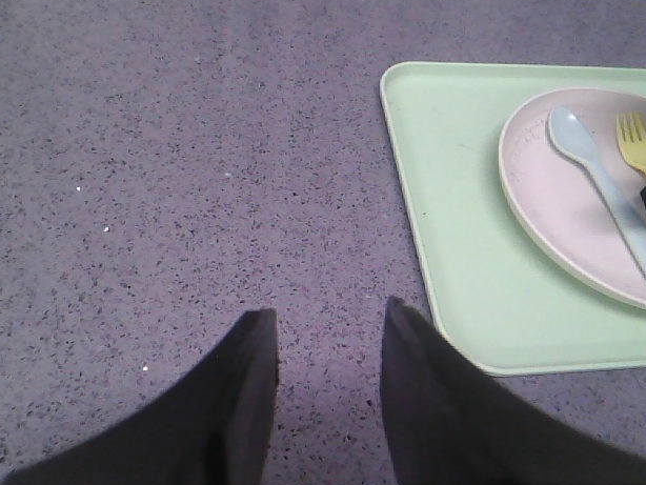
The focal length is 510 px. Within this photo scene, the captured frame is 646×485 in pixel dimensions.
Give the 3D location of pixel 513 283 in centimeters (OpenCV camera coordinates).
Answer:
(12.2, 2.6, 33.1)

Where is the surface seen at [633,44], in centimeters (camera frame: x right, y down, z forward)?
(30.8, -19.6, 50.4)

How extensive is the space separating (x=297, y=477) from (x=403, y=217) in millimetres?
176

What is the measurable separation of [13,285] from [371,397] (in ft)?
0.69

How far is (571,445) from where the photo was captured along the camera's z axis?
66mm

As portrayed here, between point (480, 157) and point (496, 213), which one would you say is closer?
point (496, 213)

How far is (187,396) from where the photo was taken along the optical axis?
0.08 m

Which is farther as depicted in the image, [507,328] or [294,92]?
[294,92]

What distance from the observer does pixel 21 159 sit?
0.34m

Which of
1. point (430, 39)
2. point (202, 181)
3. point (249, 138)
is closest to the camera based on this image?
point (202, 181)

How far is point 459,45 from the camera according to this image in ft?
1.54

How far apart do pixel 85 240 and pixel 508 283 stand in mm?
264

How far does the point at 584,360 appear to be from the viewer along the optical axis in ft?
1.00

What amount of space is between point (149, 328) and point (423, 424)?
0.23m

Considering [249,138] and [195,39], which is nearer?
[249,138]

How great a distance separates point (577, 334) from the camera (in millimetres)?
315

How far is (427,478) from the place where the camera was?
0.09m

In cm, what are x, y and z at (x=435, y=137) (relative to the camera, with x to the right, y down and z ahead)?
(8.7, -8.2, 39.7)

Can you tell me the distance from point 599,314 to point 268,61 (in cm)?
31.1

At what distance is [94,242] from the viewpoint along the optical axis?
1.040 feet

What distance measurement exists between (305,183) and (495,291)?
0.14 metres

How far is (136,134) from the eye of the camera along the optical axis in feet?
1.21

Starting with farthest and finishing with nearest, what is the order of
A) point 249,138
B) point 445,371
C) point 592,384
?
1. point 249,138
2. point 592,384
3. point 445,371
